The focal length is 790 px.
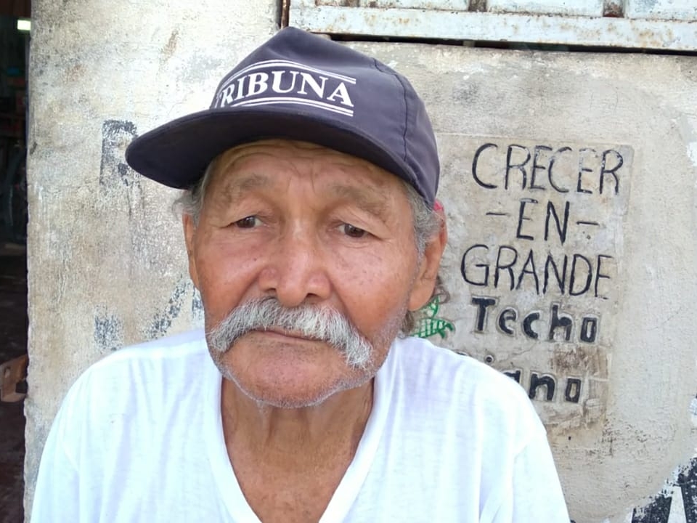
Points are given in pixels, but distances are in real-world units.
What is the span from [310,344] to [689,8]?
1.52 metres

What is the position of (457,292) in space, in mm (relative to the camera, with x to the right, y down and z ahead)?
(314, 89, 2314)

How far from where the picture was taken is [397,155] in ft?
4.18

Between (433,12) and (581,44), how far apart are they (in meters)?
0.41

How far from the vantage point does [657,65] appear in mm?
2205

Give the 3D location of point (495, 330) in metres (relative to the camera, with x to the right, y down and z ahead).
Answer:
(0.42, 0.20, 2.32)

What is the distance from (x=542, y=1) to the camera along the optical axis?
2.16 meters

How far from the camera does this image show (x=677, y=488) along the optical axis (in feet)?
7.79

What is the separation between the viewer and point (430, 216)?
1.45 meters

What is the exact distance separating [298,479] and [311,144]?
61 centimetres

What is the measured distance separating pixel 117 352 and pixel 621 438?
1.53 metres

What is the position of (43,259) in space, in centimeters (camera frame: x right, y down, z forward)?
(-93, -1, 235)

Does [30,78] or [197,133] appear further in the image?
[30,78]

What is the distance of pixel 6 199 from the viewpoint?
8.52 m

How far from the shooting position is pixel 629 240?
2.27m

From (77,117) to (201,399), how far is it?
1.21 metres

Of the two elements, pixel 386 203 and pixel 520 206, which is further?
pixel 520 206

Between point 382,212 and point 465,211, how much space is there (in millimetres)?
979

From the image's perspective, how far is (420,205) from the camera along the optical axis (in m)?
1.41

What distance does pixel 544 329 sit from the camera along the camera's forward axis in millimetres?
2315

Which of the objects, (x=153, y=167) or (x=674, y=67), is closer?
(x=153, y=167)
